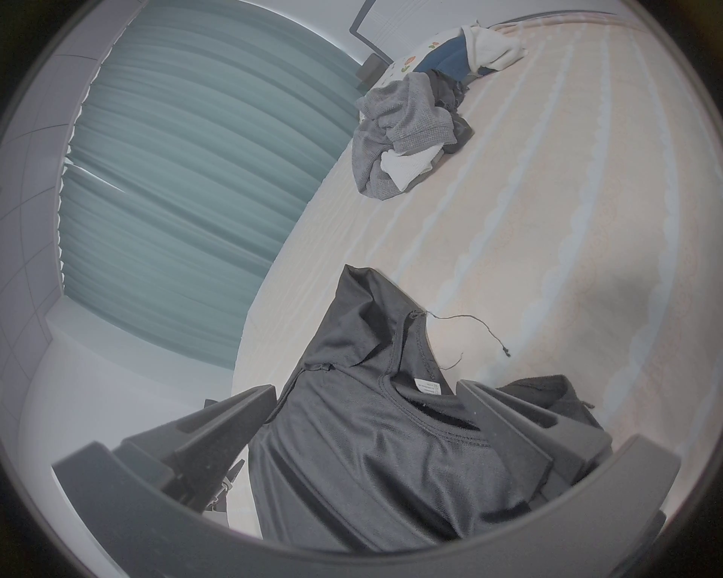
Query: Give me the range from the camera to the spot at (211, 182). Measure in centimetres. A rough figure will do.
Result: 108 centimetres
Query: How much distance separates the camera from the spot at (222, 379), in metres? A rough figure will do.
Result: 1.98 metres
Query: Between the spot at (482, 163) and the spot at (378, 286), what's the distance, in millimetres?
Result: 203 millimetres
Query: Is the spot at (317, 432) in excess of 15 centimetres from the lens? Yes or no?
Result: yes
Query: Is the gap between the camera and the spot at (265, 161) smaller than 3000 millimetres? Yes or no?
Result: yes
